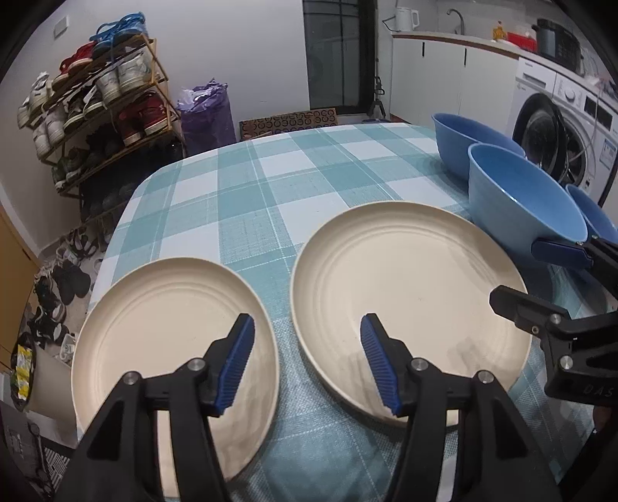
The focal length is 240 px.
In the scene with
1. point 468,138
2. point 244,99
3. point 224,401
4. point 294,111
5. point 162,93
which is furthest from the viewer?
point 294,111

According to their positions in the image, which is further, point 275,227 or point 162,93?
point 162,93

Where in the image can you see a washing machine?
(560,124)

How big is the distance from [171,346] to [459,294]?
24.6cm

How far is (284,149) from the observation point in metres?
0.398

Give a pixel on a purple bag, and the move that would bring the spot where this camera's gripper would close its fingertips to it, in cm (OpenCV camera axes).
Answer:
(209, 116), offset (-33.8, -51.7, 53.5)

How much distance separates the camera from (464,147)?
0.792 ft

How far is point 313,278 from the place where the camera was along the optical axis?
18.0 cm

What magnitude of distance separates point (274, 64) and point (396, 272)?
1126 millimetres

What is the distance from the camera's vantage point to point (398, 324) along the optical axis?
161 millimetres

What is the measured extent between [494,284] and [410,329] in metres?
0.099

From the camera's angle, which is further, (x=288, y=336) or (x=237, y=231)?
(x=237, y=231)

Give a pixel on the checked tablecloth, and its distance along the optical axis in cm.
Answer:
[270,193], 29.8 cm

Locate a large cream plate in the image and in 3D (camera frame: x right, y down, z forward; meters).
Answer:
[410,286], at (0.085, 0.025, 0.182)

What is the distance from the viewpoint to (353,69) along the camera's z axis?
145.4cm

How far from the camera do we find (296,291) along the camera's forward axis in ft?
0.525

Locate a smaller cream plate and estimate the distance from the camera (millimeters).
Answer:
(166, 332), 168 millimeters

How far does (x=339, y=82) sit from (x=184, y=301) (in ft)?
6.575

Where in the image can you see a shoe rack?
(97, 108)

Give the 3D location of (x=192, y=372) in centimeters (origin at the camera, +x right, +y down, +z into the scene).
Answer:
(-4.0, 4.1, 6.8)

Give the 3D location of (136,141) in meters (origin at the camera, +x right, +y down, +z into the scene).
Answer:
(-0.665, -0.446, 0.663)

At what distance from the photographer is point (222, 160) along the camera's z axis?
388 mm

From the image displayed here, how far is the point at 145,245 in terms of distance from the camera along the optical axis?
25.0cm
